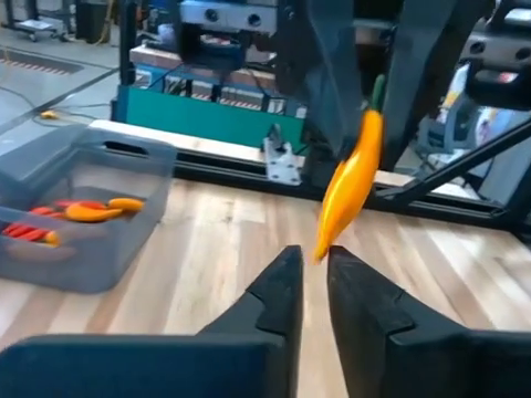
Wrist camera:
[request] If the camera had to face the small orange pepper at pixel (347, 181) squarely, which way would it rotate, right or left? Answer in JSON.
[reply] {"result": "right"}
[request] If this photo were flipped left-to-right, on which side would the small orange pepper at pixel (347, 181) appear, left or right? Answer in JSON.
[reply] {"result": "left"}
